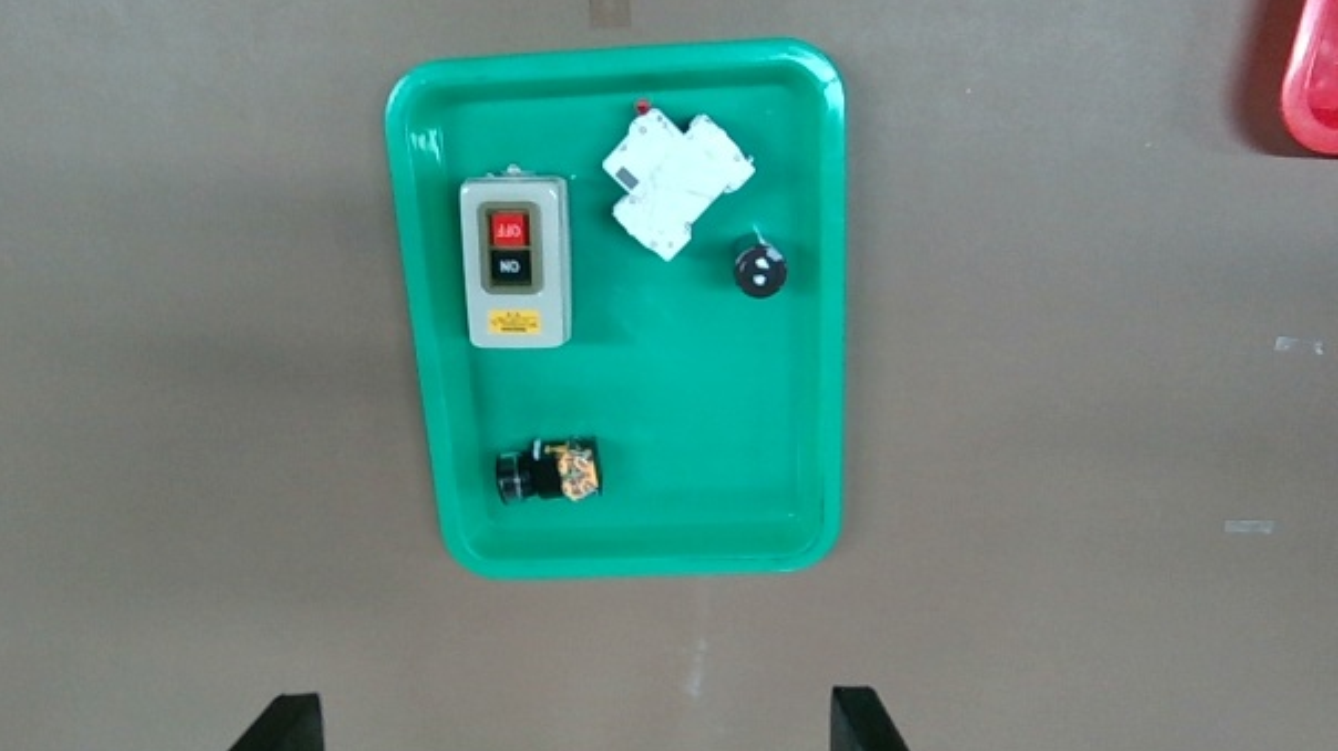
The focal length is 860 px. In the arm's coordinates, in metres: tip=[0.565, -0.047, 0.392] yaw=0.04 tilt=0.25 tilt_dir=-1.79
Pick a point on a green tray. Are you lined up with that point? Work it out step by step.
Green tray: at (705, 388)
Spot straight below the gripper: (659, 275)
Offset right in the image ≈ 0.029 m
Offset up in the image ≈ -0.075 m
Image right, in the arm's axes = (cos(yaw), sin(yaw)) = (cos(0.04), sin(0.04)) = (0.999, 0.040)
Image up, in the arm's axes = (-sin(yaw), cos(yaw)) = (-0.040, 0.999)
Move = offset right × image right + offset up × image up = 0.029 × (0.999, 0.040) + (-0.075) × (-0.040, 0.999) = (0.032, -0.074) m
Target = tip + move = (0.565, -0.047) + (0.032, -0.074) = (0.597, -0.121) m
Distance to move = √(0.032² + (-0.074)²) = 0.081 m
Lined up (within 0.02 m)? 0.081 ≥ 0.02, so no
